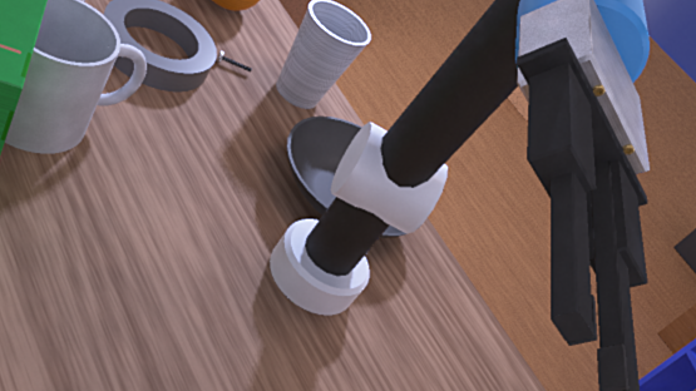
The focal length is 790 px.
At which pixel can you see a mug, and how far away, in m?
(69,85), 0.573 m

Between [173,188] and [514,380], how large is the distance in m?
0.349

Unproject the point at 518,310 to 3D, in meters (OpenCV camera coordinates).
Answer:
(0.489, 0.329, 2.268)

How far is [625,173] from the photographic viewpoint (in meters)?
0.342

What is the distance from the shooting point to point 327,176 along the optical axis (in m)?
0.778

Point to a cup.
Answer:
(321,53)

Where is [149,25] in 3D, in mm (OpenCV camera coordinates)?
(-201, -172, 799)

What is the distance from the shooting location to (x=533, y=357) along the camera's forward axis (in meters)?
2.152

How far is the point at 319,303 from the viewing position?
2.074ft

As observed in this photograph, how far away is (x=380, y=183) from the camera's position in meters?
0.567

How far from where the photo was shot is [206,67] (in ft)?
2.506

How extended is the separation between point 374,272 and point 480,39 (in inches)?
11.62

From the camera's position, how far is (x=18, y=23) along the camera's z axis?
1.519 feet

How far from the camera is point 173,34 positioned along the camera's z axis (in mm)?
806
